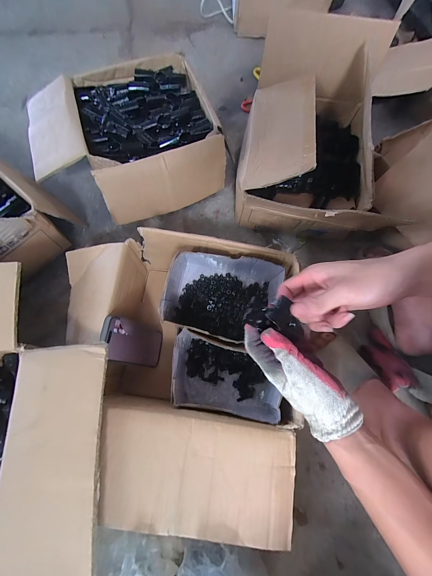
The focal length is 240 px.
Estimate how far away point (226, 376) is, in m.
0.392
